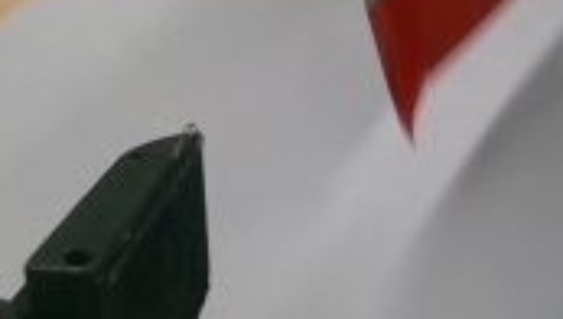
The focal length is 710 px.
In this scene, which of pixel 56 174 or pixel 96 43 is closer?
pixel 56 174

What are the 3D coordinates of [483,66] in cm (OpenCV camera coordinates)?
(9.6, -4.4, 32.6)

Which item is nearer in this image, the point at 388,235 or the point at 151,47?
the point at 388,235

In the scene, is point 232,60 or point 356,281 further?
point 232,60

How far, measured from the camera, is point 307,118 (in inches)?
12.97

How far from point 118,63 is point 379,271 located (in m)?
0.19

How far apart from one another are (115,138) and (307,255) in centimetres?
12.1

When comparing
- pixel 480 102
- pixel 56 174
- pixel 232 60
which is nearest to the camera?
pixel 480 102

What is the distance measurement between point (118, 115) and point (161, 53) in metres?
0.04

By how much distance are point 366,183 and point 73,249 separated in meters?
0.23

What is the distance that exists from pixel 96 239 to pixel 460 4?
0.559 ft

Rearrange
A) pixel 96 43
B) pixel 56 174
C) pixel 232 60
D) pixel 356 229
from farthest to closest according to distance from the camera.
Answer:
pixel 96 43
pixel 232 60
pixel 56 174
pixel 356 229

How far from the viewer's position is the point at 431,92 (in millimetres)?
323

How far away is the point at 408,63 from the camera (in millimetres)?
212

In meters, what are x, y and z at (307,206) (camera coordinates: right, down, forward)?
(0.012, 0.020, 0.299)

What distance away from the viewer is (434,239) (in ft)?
0.90

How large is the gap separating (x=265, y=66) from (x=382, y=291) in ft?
0.46

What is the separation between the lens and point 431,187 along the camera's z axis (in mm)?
291

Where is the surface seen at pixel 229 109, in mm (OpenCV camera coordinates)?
(-24, -24, 344)

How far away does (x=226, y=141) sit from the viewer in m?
0.33

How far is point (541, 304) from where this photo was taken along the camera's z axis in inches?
9.78

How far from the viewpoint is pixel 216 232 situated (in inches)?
11.83

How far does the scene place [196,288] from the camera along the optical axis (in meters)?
0.10
